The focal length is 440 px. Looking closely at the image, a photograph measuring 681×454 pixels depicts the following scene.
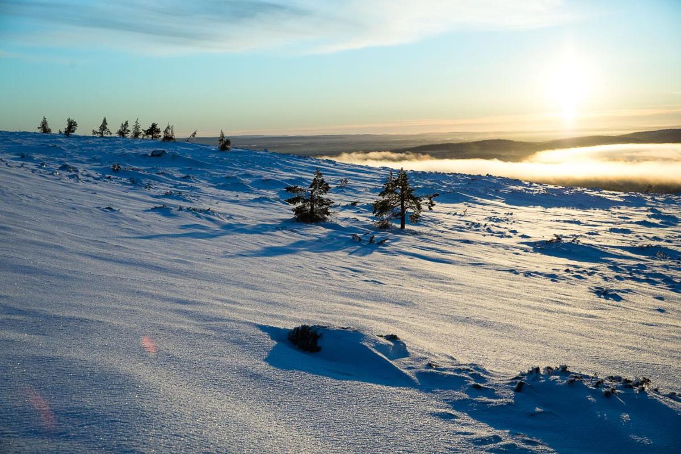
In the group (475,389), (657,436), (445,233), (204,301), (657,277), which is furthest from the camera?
(445,233)

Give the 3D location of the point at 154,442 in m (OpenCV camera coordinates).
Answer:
(-1.06, 1.23, 2.53)

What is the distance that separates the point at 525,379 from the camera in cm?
400

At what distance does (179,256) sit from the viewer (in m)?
8.00

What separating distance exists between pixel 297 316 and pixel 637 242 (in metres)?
15.9

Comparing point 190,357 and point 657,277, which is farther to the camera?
point 657,277

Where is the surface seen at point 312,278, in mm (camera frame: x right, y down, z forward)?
(-487, 909, 7859)

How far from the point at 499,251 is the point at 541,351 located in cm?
871

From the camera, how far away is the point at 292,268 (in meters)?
8.51

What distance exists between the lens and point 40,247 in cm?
669

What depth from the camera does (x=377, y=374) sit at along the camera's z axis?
3920 millimetres

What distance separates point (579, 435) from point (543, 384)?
706mm

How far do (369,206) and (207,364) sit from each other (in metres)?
17.8

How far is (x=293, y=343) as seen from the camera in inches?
173

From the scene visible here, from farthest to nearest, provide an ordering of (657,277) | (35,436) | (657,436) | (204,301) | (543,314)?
(657,277)
(543,314)
(204,301)
(657,436)
(35,436)

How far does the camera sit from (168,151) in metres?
30.2

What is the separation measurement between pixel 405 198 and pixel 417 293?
882 centimetres

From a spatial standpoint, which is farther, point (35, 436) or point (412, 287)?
point (412, 287)

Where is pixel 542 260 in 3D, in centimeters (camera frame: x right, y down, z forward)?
(559, 92, 1226)

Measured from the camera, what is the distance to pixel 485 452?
9.48 feet

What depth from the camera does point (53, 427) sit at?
2.55 metres

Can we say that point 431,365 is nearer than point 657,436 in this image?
No

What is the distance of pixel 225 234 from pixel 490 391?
29.1 ft
